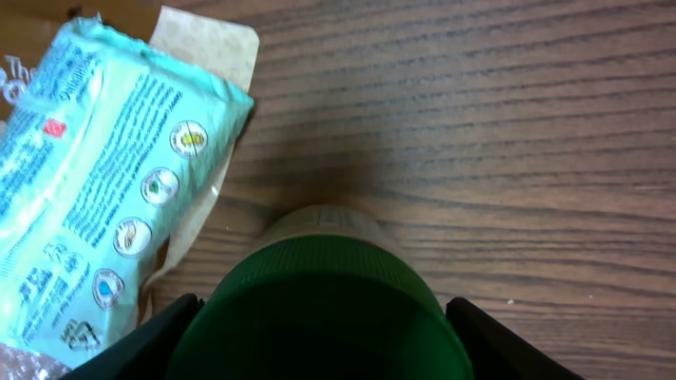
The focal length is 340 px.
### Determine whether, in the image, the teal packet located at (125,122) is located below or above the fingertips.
Above.

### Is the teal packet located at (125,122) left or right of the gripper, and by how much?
Left 2.9 in.

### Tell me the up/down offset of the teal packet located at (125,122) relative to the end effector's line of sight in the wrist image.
Up 1.7 in.

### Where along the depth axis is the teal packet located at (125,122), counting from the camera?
4.7 in.

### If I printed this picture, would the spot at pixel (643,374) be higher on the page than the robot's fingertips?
No.

